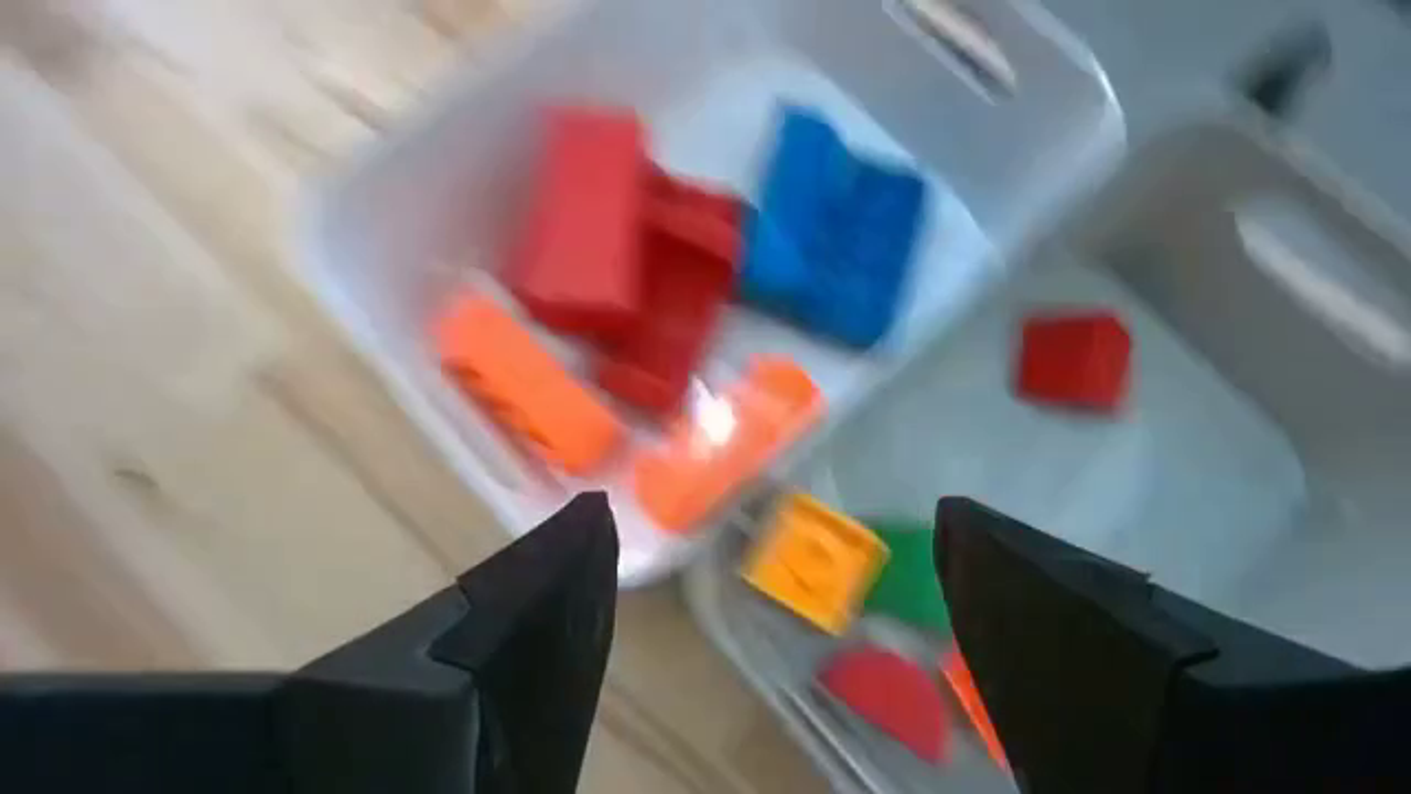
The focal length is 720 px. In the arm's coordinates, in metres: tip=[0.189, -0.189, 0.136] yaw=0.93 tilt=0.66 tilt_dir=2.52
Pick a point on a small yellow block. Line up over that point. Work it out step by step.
Small yellow block: pixel (816, 561)
Going straight down, the gripper lands at: (753, 573)
Offset right in the picture ≈ 0.020 m
Offset up in the picture ≈ 0.004 m
Picture right, in the arm's axes = (cos(yaw), sin(yaw)) = (cos(0.93), sin(0.93)) = (0.598, 0.802)
Picture up, in the arm's axes = (-sin(yaw), cos(yaw)) = (-0.802, 0.598)
Move = offset right × picture right + offset up × picture up = 0.020 × (0.598, 0.802) + 0.004 × (-0.802, 0.598) = (0.009, 0.018) m
Goal = tip + move = (0.189, -0.189) + (0.009, 0.018) = (0.198, -0.171) m
Length of the move = √(0.009² + 0.018²) = 0.02012 m
Already lined up (within 0.02 m)? 0.02012 ≥ 0.02, so no
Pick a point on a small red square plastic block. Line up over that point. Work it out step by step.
Small red square plastic block: pixel (1074, 356)
Going straight down, the gripper lands at: (753, 573)
Offset right in the picture ≈ 0.111 m
Offset up in the picture ≈ 0.074 m
Picture right, in the arm's axes = (cos(yaw), sin(yaw)) = (cos(0.93), sin(0.93)) = (0.598, 0.802)
Picture up, in the arm's axes = (-sin(yaw), cos(yaw)) = (-0.802, 0.598)
Move = offset right × picture right + offset up × picture up = 0.111 × (0.598, 0.802) + 0.074 × (-0.802, 0.598) = (0.007, 0.133) m
Goal = tip + move = (0.189, -0.189) + (0.007, 0.133) = (0.196, -0.056) m
Length of the move = √(0.007² + 0.133²) = 0.133 m
Already lined up (within 0.02 m)? 0.133 ≥ 0.02, so no
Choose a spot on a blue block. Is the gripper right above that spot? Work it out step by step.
Blue block: pixel (834, 223)
Going straight down, the gripper lands at: (753, 573)
Offset right in the picture ≈ 0.027 m
Offset up in the picture ≈ 0.111 m
Picture right, in the arm's axes = (cos(yaw), sin(yaw)) = (cos(0.93), sin(0.93)) = (0.598, 0.802)
Picture up, in the arm's axes = (-sin(yaw), cos(yaw)) = (-0.802, 0.598)
Move = offset right × picture right + offset up × picture up = 0.027 × (0.598, 0.802) + 0.111 × (-0.802, 0.598) = (-0.073, 0.088) m
Goal = tip + move = (0.189, -0.189) + (-0.073, 0.088) = (0.116, -0.101) m
Length of the move = √((-0.073)² + 0.088²) = 0.114 m
Lined up (within 0.02 m)? 0.114 ≥ 0.02, so no
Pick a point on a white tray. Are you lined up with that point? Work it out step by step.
White tray: pixel (697, 62)
Going straight down, the gripper lands at: (753, 573)
Offset right in the picture ≈ -0.019 m
Offset up in the picture ≈ 0.181 m
Picture right, in the arm's axes = (cos(yaw), sin(yaw)) = (cos(0.93), sin(0.93)) = (0.598, 0.802)
Picture up, in the arm's axes = (-sin(yaw), cos(yaw)) = (-0.802, 0.598)
Move = offset right × picture right + offset up × picture up = -0.019 × (0.598, 0.802) + 0.181 × (-0.802, 0.598) = (-0.157, 0.093) m
Goal = tip + move = (0.189, -0.189) + (-0.157, 0.093) = (0.032, -0.096) m
Length of the move = √((-0.157)² + 0.093²) = 0.182 m
Lined up (within 0.02 m)? 0.182 ≥ 0.02, so no
